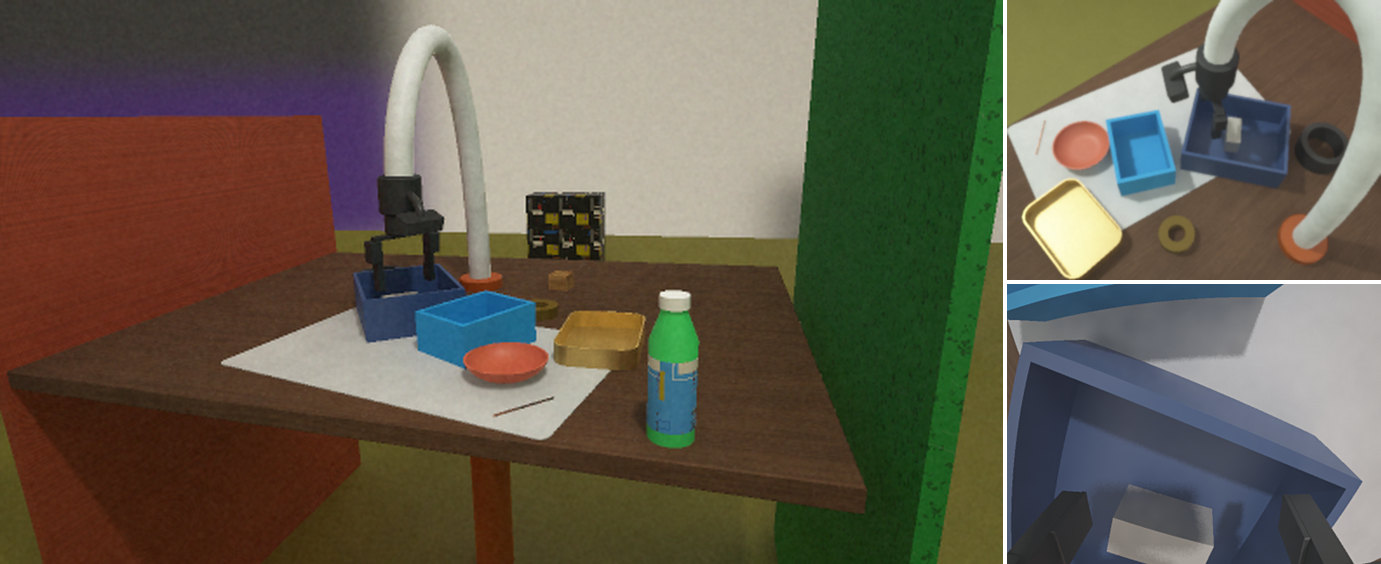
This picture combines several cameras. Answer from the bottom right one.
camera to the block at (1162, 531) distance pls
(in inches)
About 6.1 in from the camera.
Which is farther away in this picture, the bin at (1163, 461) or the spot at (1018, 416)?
That would be the bin at (1163, 461).
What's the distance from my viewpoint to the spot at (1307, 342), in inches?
The camera is 6.4 in from the spot at (1307, 342).
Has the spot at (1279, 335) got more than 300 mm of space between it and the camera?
no
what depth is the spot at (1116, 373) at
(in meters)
About 0.112 m from the camera.
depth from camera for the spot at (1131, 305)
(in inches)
It's about 6.4 in away.
